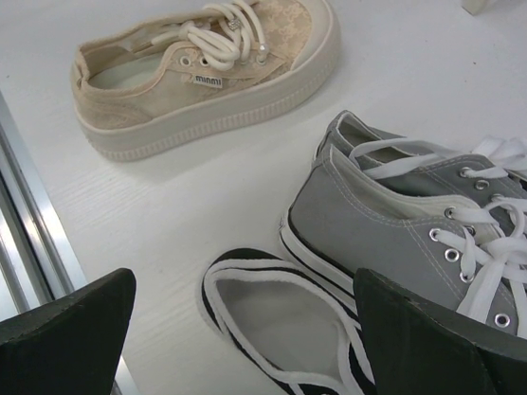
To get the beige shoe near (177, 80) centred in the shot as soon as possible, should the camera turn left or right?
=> left
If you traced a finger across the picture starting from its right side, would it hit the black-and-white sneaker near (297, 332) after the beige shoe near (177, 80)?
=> no
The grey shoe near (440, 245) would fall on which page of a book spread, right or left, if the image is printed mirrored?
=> left
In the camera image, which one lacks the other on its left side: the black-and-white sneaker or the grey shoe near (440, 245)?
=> the black-and-white sneaker
